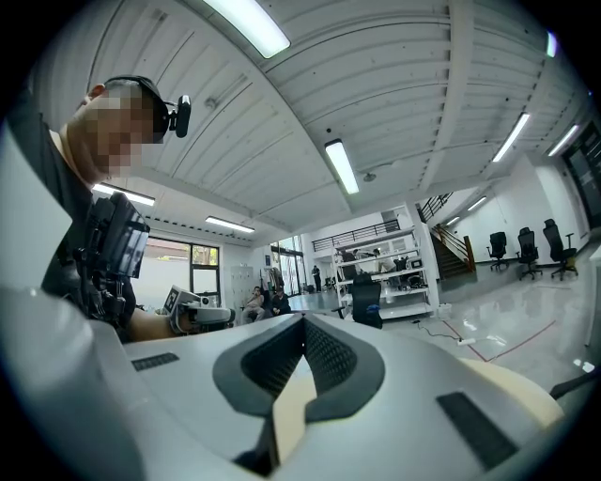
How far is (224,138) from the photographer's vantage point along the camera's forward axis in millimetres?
1324

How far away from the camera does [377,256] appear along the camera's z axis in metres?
2.780

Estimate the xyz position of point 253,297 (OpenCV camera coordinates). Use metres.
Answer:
(-1.423, 1.553, 3.829)

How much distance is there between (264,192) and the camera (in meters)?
2.503

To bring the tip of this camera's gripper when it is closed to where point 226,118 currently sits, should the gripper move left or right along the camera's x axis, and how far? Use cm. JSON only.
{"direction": "left", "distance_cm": 78.7}

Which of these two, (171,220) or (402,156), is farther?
(171,220)

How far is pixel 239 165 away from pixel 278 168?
56.7 cm

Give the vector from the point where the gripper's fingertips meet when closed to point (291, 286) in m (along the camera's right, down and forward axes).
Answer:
(-0.465, 1.782, 5.847)

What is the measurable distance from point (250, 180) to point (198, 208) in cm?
140.8

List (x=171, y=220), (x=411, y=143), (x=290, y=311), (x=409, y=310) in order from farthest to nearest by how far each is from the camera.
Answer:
(x=290, y=311), (x=171, y=220), (x=409, y=310), (x=411, y=143)

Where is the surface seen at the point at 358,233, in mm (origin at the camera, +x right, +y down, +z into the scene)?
(3067, -546, 7531)

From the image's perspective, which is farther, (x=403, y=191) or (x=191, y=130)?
(x=403, y=191)

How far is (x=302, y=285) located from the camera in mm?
6005

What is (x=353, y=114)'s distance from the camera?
1231 millimetres

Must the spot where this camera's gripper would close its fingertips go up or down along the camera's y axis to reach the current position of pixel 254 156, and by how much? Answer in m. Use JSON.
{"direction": "up", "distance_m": 1.222}

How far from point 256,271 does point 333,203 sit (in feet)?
12.129

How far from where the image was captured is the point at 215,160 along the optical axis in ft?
5.215

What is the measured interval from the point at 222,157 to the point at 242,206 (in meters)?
1.320

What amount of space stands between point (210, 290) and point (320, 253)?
4.557m

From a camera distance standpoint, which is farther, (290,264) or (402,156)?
(290,264)

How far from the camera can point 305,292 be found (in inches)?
235.26

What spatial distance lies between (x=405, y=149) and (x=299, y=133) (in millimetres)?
1735

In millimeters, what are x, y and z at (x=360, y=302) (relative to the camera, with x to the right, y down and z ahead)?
(843, 860, 1918)

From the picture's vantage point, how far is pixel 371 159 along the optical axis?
195.6cm

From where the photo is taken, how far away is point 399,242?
7.398 meters

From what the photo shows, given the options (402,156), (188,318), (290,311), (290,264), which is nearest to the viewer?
(188,318)

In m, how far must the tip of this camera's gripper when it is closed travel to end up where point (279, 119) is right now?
1.816
